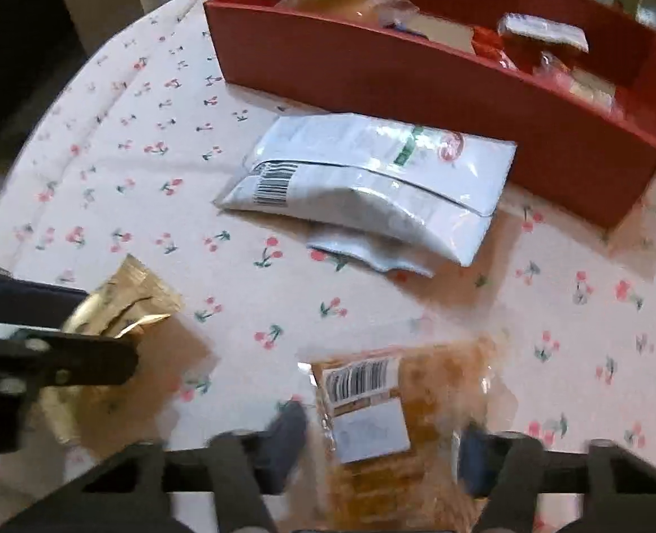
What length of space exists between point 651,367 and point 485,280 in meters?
0.10

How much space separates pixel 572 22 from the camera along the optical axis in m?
0.26

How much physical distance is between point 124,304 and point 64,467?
0.09m

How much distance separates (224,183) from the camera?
238 millimetres

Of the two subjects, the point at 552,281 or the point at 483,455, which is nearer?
the point at 483,455

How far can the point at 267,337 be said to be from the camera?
18.6 cm

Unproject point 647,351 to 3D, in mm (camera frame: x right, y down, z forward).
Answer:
(159, 38, 163)

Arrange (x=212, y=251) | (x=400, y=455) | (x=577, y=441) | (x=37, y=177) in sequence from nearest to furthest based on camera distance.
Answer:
(x=400, y=455), (x=577, y=441), (x=212, y=251), (x=37, y=177)

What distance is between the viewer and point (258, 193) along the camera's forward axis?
8.24 inches

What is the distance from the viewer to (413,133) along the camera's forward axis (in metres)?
0.20

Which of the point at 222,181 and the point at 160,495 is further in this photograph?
the point at 222,181

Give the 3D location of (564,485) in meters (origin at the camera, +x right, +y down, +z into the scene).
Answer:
(0.051, 0.047, 0.072)

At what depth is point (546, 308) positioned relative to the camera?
0.18m

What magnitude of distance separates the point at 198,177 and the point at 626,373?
25.7 centimetres

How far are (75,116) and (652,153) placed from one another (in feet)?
1.30

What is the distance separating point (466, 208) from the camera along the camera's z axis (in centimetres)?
16.7

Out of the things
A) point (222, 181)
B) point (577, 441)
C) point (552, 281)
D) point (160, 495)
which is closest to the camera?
point (160, 495)

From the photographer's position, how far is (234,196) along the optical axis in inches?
8.63

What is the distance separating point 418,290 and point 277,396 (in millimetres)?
80

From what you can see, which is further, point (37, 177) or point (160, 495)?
point (37, 177)

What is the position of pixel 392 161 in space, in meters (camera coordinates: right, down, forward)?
(0.028, -0.048, 0.187)

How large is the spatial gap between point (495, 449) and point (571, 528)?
4.5 cm

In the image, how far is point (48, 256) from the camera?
22.7 centimetres
